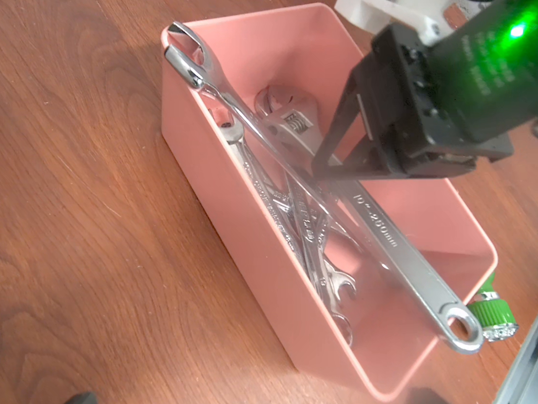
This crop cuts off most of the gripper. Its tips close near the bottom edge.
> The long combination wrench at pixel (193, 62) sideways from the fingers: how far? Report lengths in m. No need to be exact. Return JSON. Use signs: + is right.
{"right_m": -0.04}
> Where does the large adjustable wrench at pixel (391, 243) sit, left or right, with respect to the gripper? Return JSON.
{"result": "right"}
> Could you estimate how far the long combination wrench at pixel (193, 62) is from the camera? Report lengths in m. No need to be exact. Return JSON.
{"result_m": 0.20}
